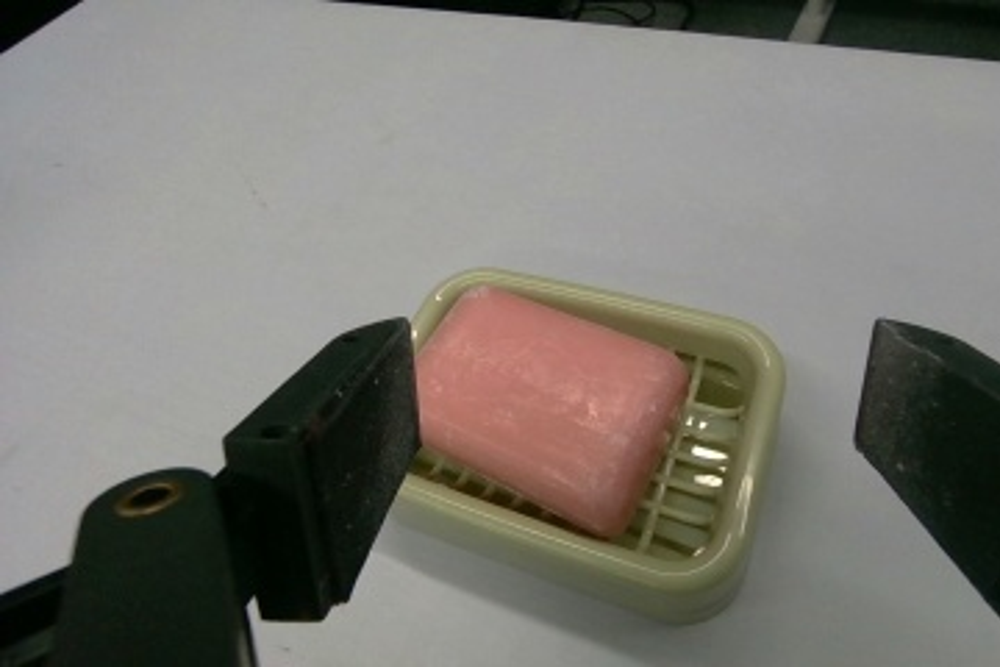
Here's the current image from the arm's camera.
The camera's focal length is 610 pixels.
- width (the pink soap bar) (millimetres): 51
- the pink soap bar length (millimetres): 76
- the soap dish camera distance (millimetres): 149
